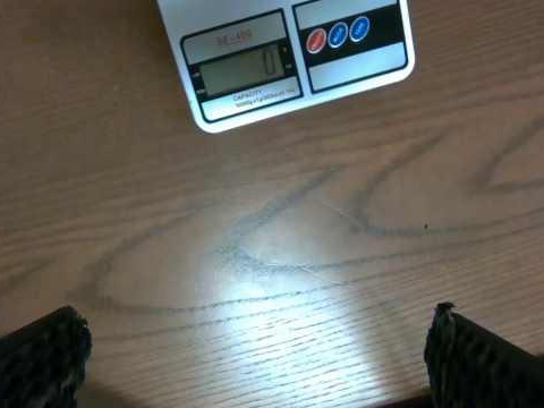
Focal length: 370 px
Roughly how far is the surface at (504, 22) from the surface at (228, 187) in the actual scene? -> Roughly 0.227 m in a straight line.
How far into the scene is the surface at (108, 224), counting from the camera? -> It's 0.261 m away.
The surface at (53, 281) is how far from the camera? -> About 0.265 m.
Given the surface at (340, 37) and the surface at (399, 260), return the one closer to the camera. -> It's the surface at (340, 37).
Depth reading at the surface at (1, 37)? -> That's 0.238 m.
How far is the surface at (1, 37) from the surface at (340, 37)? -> approx 0.225 m
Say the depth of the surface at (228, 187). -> Roughly 0.264 m from the viewpoint.
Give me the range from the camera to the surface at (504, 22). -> Roughly 0.261 m from the viewpoint.
